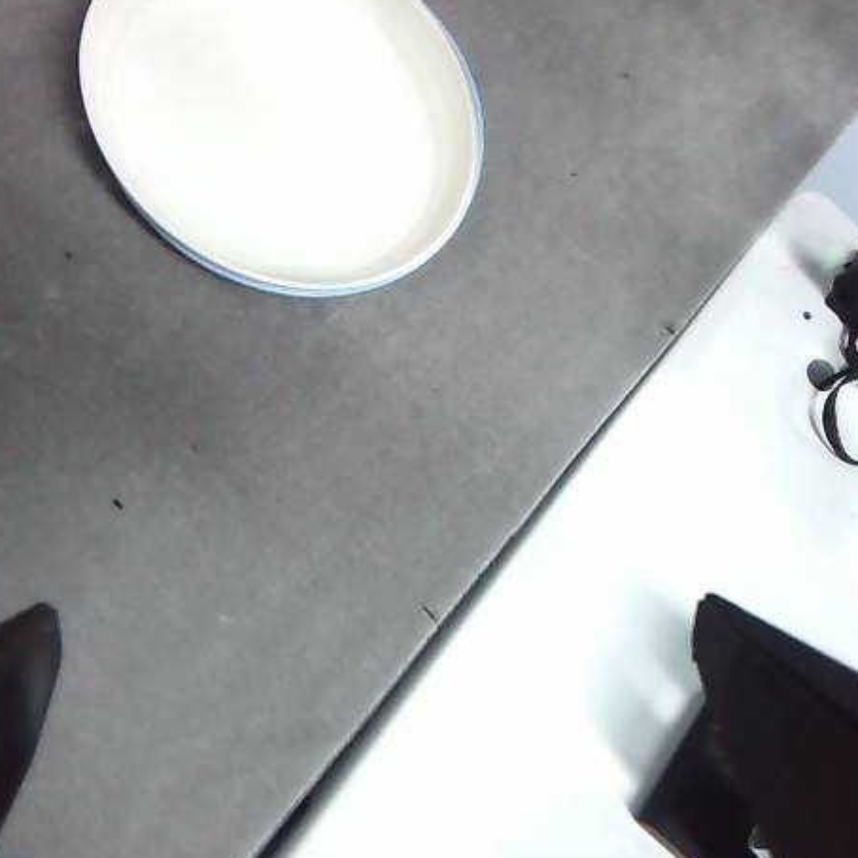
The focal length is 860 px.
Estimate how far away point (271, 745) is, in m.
0.391
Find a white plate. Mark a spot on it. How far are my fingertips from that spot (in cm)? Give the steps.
Where the fingertips would meet: pixel (387, 622), depth ≈ 12.3 cm
White plate: pixel (284, 112), depth ≈ 45.7 cm
Ahead = object depth - fingertip depth = 45.7 - 12.3 = 33.4 cm
Right of the fingertips ≈ -5.2 cm
Down from the fingertips ≈ -19.1 cm
Straight-line distance = √(ahead² + right² + down²) = √(33.4² + (-5.2)² + (-19.1)²) = 38.8 cm
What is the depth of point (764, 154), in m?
0.550
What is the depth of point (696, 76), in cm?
54.8
